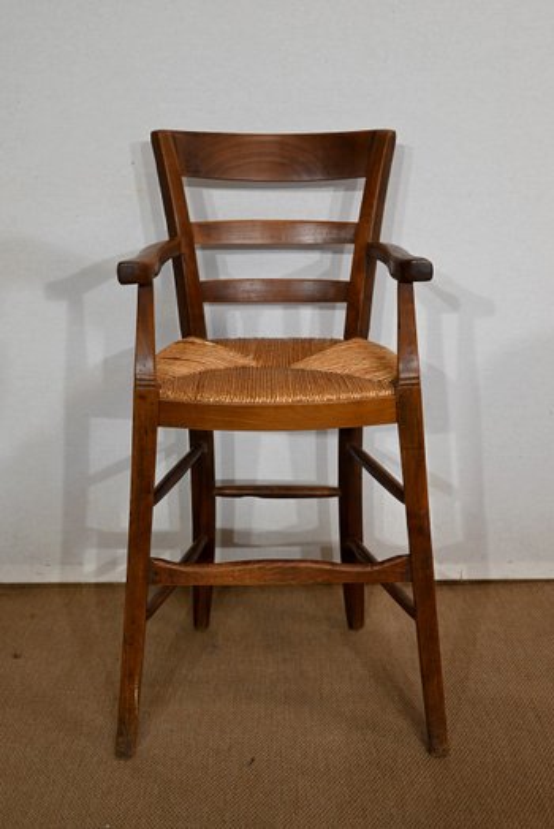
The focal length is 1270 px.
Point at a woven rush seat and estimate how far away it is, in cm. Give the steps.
Pixel: (274, 372)
Opposite edges: (157, 372), (394, 372)
Size in the image = 394 − 157 = 237 px
Physical size ≈ 34.7 cm
Depth = focal length × physical size / size in the image = 1270 × 34.7 / 237 = 185.9 cm
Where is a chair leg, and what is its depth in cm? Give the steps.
Pixel: (138, 573)
Opposite edges: (125, 757), (147, 396)
Size in the image = √((147 − 125)² + (757 − 396)²) = 362 px
Physical size ≈ 51.0 cm
Depth = focal length × physical size / size in the image = 1270 × 51.0 / 362 = 178.9 cm
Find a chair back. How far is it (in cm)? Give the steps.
Pixel: (273, 231)
Opposite edges: (165, 212), (380, 215)
Size in the image = √((380 − 165)² + (215 − 212)²) = 215 px
Physical size ≈ 34.9 cm
Depth = focal length × physical size / size in the image = 1270 × 34.9 / 215 = 206.2 cm
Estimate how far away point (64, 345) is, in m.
2.28
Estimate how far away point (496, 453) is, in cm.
233.0
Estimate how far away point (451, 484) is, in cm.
234.6
